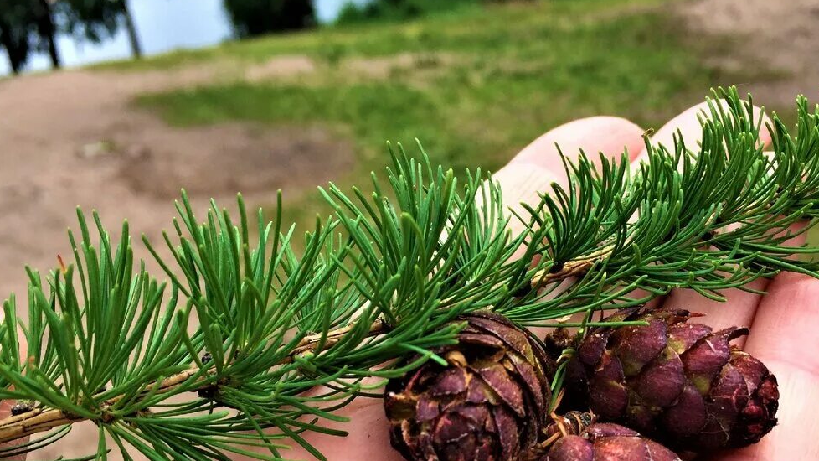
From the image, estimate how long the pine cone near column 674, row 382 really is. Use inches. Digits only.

1.2

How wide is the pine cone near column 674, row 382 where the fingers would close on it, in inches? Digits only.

0.8

